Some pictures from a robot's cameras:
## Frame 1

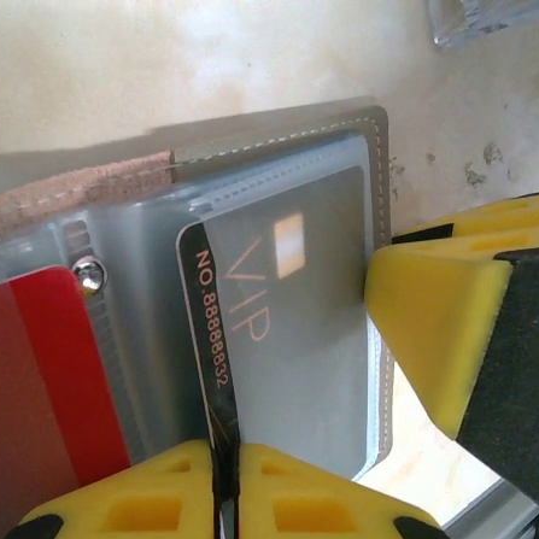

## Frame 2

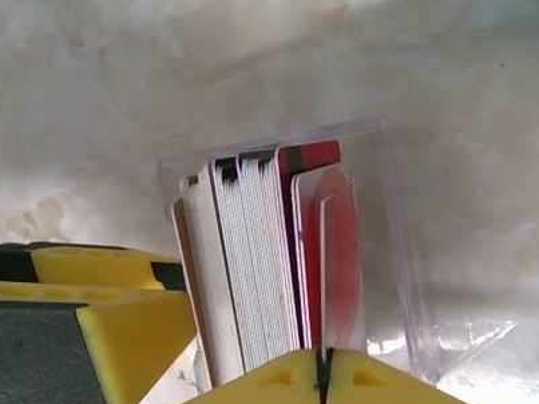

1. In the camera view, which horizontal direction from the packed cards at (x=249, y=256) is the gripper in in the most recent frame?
right
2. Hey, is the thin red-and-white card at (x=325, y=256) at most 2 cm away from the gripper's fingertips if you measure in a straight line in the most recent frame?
No.
